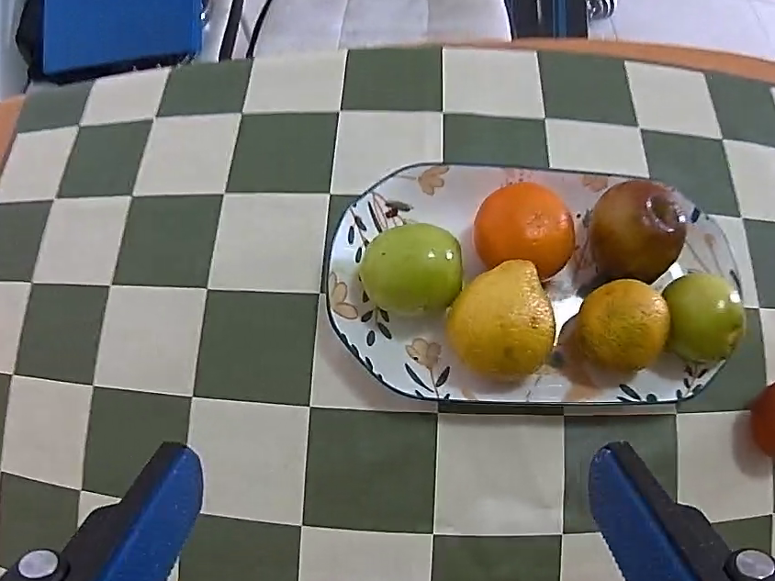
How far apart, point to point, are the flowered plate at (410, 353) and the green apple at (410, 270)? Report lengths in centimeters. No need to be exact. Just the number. 6
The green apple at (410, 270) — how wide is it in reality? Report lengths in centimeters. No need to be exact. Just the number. 6
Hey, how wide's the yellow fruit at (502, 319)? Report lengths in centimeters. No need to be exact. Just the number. 6
